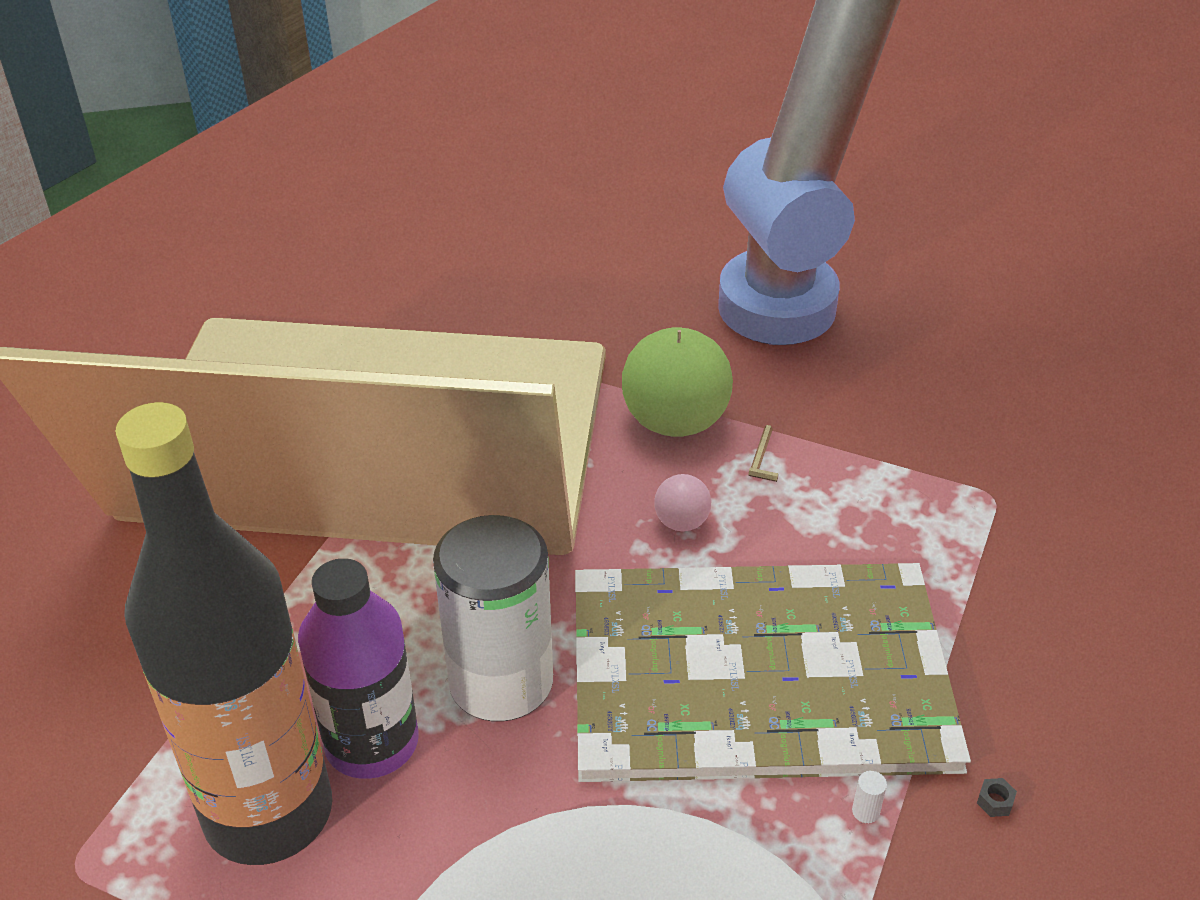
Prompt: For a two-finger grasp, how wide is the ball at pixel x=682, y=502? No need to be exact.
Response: 4 cm

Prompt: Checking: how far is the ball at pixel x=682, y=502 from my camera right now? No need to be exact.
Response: 94 cm

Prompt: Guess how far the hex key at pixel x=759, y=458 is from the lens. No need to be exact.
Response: 101 cm

